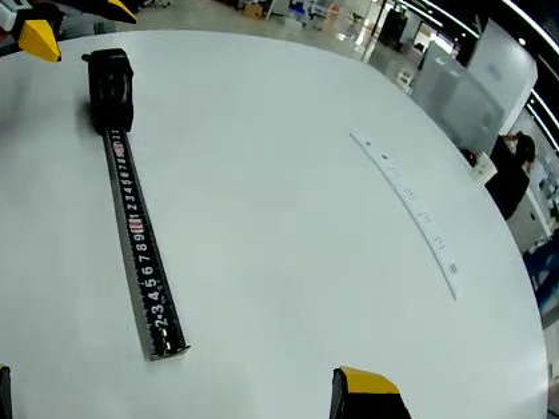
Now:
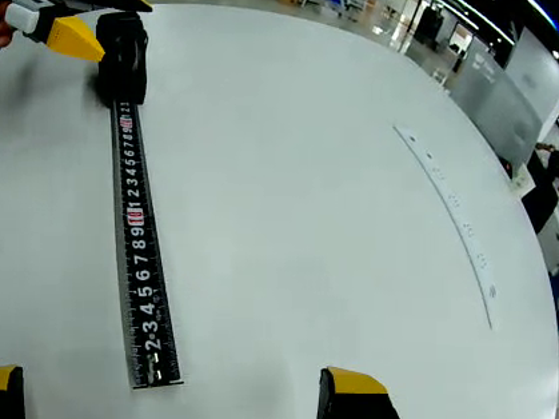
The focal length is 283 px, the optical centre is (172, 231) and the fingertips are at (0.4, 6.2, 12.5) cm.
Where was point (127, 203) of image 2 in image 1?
[128, 215]
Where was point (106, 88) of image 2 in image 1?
[98, 119]
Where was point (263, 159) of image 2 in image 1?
[237, 173]
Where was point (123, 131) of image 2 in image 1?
[117, 156]
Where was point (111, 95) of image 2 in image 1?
[103, 124]
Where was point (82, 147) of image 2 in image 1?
[78, 167]
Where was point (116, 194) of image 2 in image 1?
[118, 211]
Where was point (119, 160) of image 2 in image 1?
[117, 181]
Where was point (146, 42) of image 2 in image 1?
[131, 75]
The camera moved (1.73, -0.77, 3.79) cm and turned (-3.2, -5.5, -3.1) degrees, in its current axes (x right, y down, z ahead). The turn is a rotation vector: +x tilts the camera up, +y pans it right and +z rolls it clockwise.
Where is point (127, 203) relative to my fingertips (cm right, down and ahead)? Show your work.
Match in image 1: (128, 215)
Lens distortion: small
With the camera's turn undone = (128, 215) rotated by (3.2, 5.5, 3.1) degrees = (157, 198)
Disparity in x = 157 - 127 = 30 px
Pixels from centre = 157 - 172 = -15 px
Depth = (focal length × move right - pixels from centre × move ahead) / disparity = (283 × 1.73 - (-15) × 3.79) / 30 = (489.59 - (-56.85)) / 30 = 546.44 / 30 = 18.2 cm
Right of the camera = (x - centre x) × depth / focal length = (127 - 172) × 18.2 / 283 = -2.9 cm
Down from the camera = (y - centre y) × depth / focal length = (203 - 231) × 18.2 / 283 = -1.8 cm
From the fingertips = (right, down, depth) - fingertips = (-2.9, -1.8, 18.2) - (0.4, 6.2, 12.5) = (-3.3, -8.0, 5.7) cm
If I closed now, would that point be between the fingertips? no
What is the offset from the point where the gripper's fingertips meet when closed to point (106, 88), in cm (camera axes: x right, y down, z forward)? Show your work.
Match in image 1: (98, 119)
Lens distortion: large, but it has little effect on this depth
With the camera's turn undone = (98, 119) rotated by (3.2, 5.5, 3.1) degrees = (132, 100)
Disparity in x = 132 - 106 = 26 px
Pixels from centre = 132 - 172 = -40 px
Depth = (focal length × move right - pixels from centre × move ahead) / disparity = (283 × 1.73 - (-40) × 3.79) / 26 = (489.59 - (-151.6)) / 26 = 641.19 / 26 = 24.7 cm
Right of the camera ≈ -6.6 cm
Down from the camera ≈ -14.1 cm
From the fingertips = (right, down, depth) - fingertips = (-6.6, -14.1, 24.7) - (0.4, 6.2, 12.5) = (-7.0, -20.3, 12.2) cm
If I closed now, would that point be between the fingertips? no
